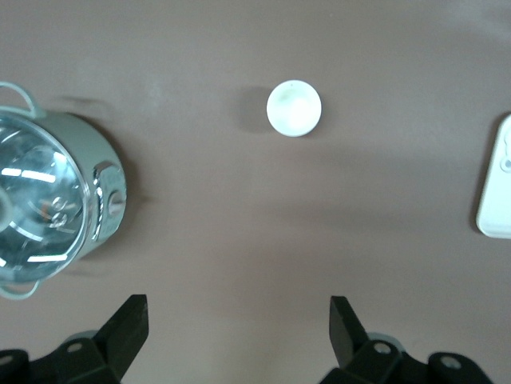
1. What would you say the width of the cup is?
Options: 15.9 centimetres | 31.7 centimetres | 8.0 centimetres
8.0 centimetres
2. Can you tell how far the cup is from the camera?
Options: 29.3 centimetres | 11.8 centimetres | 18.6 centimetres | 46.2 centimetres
46.2 centimetres
